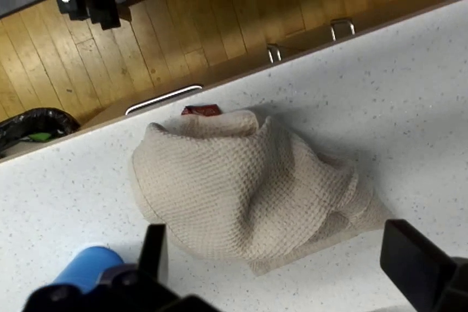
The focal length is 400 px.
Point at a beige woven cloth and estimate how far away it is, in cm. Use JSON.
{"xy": [258, 200], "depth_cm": 33.6}
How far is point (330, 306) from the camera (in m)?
0.439
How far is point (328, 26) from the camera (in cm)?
101.7
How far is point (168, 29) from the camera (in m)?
1.170
